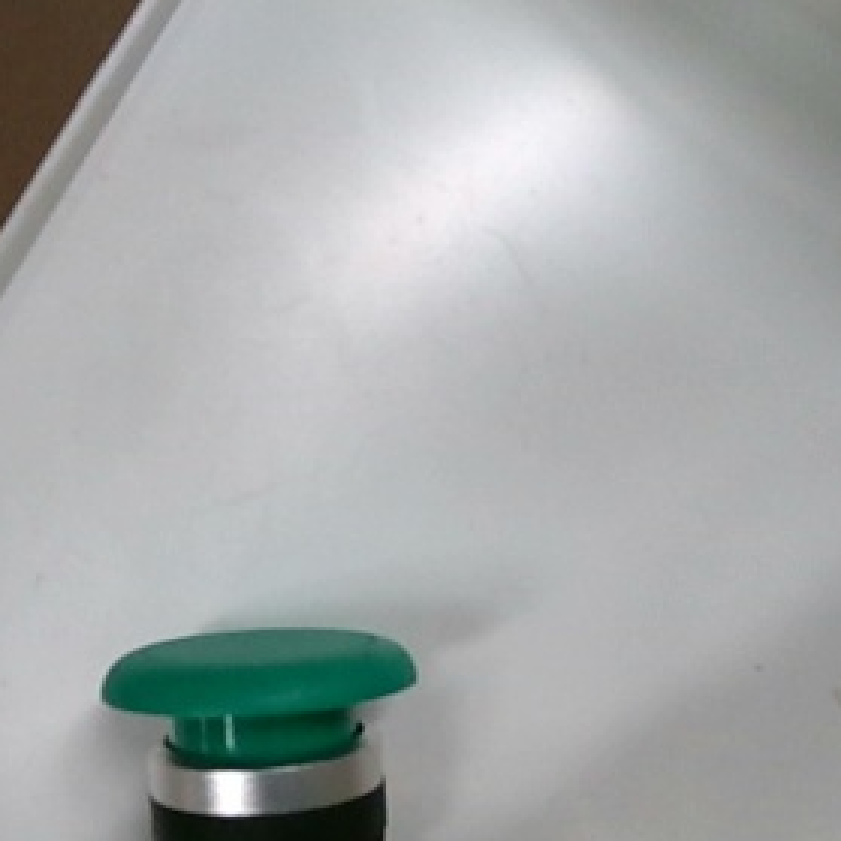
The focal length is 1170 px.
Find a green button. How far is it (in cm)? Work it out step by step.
Pixel: (251, 697)
Edge pixels: (103, 699), (369, 699)
Apparent span = 369 - 103 = 266 px
Real span ~ 3.1 cm
Distance = focal length * real span / apparent span = 1170 * 3.1 / 266 = 13.6 cm
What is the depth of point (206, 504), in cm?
16.3
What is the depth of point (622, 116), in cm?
16.4
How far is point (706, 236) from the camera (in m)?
0.166
